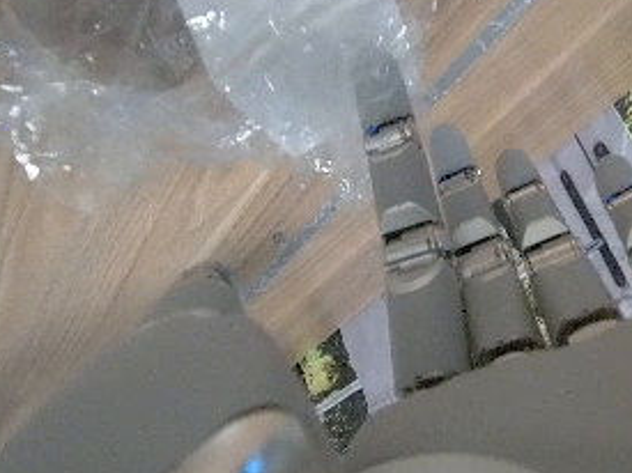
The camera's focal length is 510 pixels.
Query: From this vantage point, how far off is the spot at pixel (141, 278)?
Result: Around 360 mm.
Query: How far does the spot at pixel (603, 134) sit from the spot at pixel (460, 83)?
Result: roughly 253 mm
Query: What distance separates the spot at pixel (173, 17) from the camera?
Result: That's 191 mm.
Query: Can you tell me whether the spot at pixel (603, 134) or the spot at pixel (536, 95) is closer to the camera?
Result: That would be the spot at pixel (536, 95).
Query: How much more distant than the spot at pixel (157, 138) is the spot at pixel (460, 83)?
Result: The gap is 58 mm.
Query: Quick one: depth of the spot at pixel (598, 127)?
Result: Roughly 465 mm.
